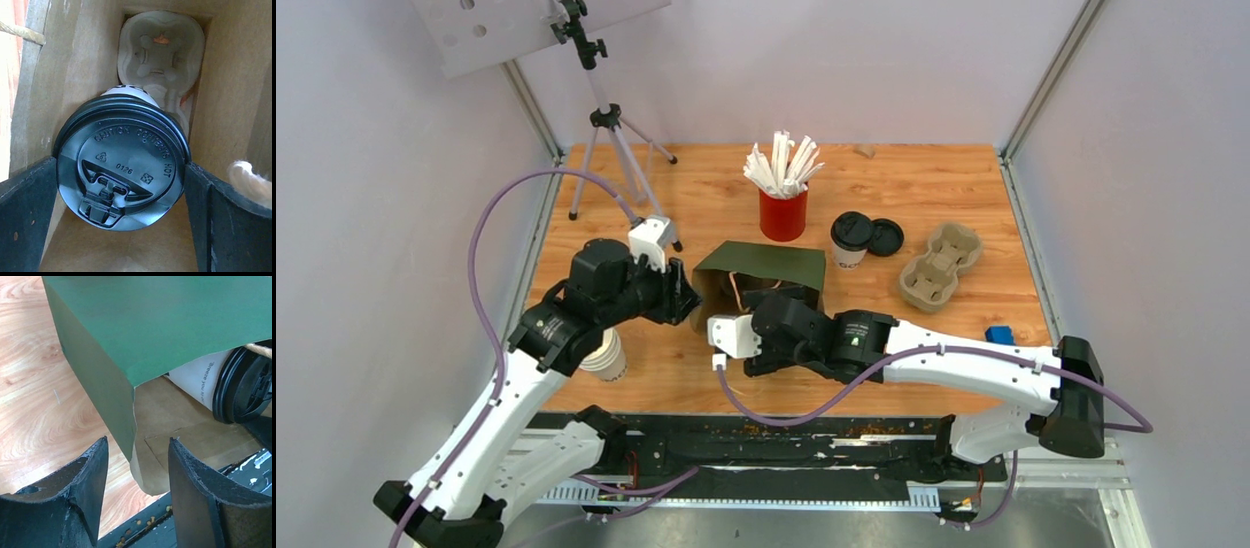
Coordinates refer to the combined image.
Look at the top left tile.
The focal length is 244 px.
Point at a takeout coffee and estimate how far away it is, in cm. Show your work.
Location: (119, 150)
Edge pixels: (72, 210), (169, 115)
Apparent size = √((169 - 72)² + (210 - 115)²) = 136 px
Real size ≈ 8.2 cm
Depth = focal length · real size / apparent size = 244 · 8.2 / 136 = 14.7 cm
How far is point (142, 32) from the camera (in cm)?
25.7
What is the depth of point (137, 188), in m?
0.14
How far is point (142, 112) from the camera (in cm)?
13.3
